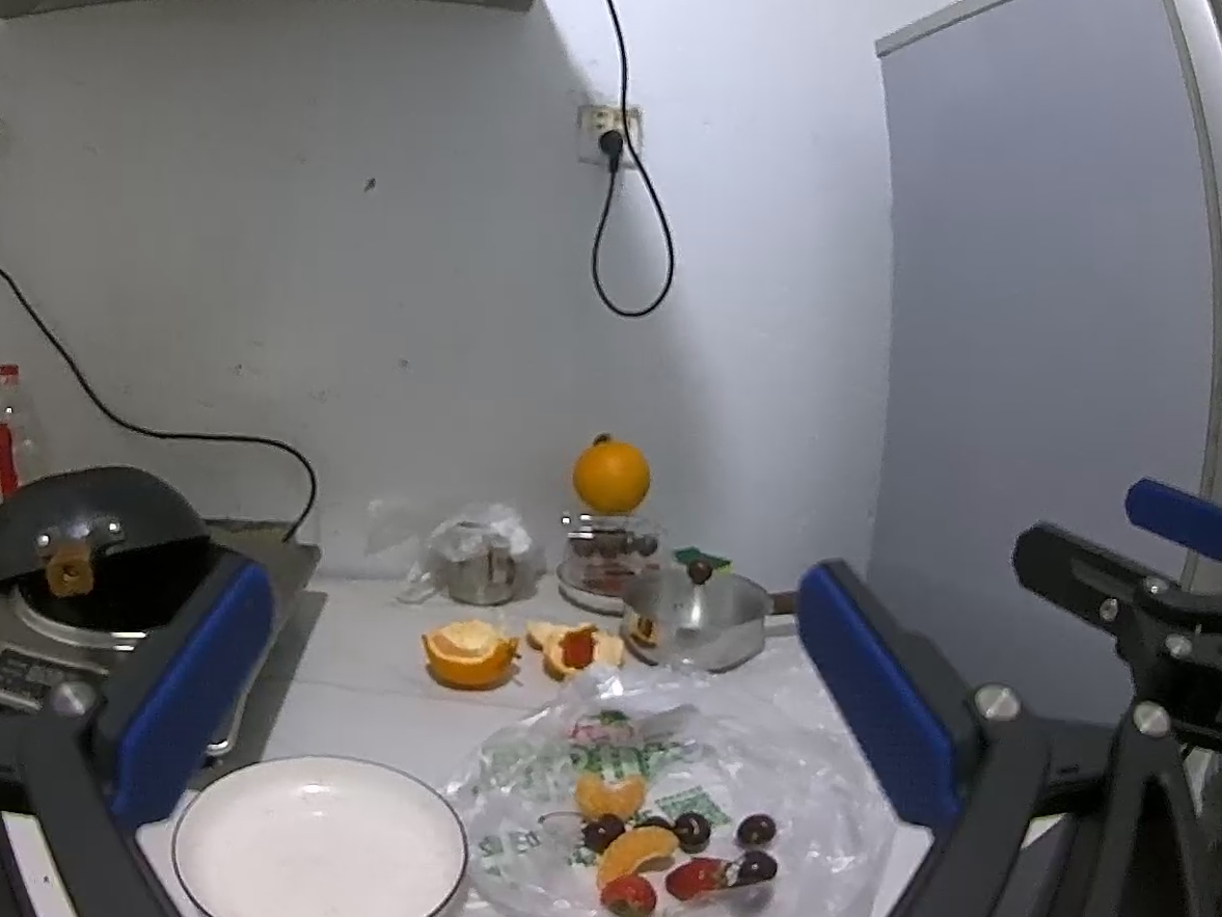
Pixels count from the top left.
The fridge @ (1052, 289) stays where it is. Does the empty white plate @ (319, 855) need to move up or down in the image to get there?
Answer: up
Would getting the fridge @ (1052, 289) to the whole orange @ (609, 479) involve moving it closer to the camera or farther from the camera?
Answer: farther
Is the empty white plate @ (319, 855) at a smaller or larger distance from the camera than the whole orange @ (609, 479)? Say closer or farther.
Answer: closer
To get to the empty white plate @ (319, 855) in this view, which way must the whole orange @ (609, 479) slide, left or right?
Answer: left
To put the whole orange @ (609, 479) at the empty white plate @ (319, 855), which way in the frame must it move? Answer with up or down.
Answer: down
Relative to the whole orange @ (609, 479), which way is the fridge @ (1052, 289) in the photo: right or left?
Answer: right
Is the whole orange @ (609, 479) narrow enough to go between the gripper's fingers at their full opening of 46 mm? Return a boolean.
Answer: false
